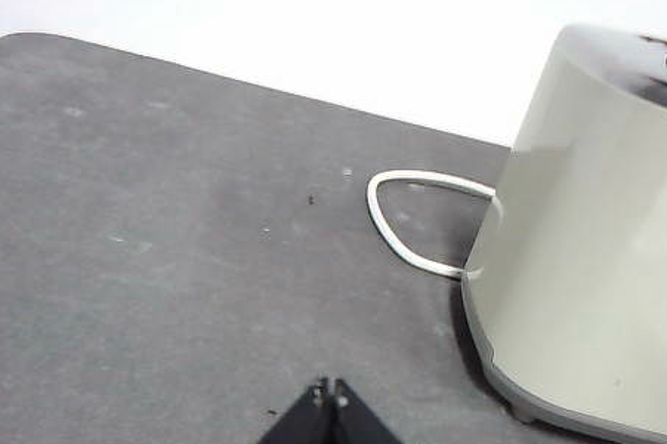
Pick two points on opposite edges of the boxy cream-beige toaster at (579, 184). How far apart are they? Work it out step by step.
Physical size ≈ 20.1 cm
Endpoints: (579, 27), (579, 431)
Size in the image = 431 − 27 = 404 px
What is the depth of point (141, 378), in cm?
31.1
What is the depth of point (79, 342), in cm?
32.2
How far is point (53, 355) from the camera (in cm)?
31.0
